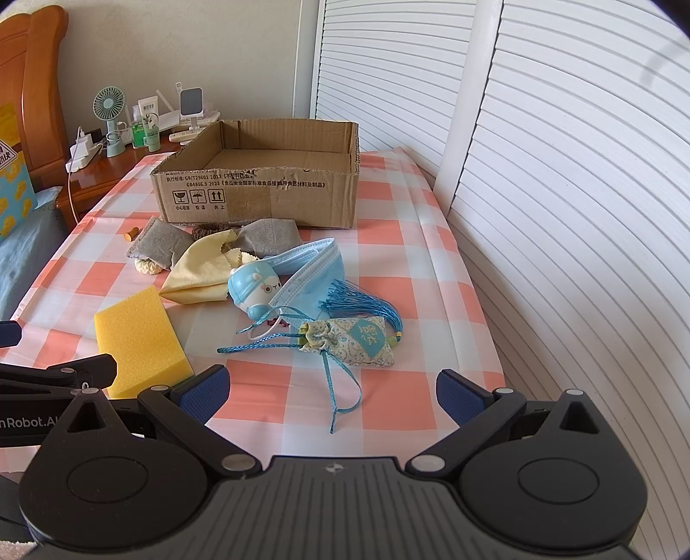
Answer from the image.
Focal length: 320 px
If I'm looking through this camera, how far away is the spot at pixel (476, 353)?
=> 270 millimetres
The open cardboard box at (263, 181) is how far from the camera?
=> 332 millimetres
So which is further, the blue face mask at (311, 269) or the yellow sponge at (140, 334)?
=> the blue face mask
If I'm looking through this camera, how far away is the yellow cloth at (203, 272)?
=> 283 millimetres
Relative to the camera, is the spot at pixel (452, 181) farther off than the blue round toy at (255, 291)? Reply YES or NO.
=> YES
